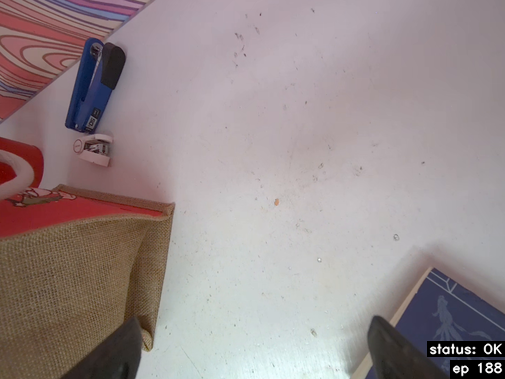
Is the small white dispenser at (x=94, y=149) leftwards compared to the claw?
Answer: Yes
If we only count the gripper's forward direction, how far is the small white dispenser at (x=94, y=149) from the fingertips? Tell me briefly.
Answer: Roughly 0.317 metres ahead of the tips.
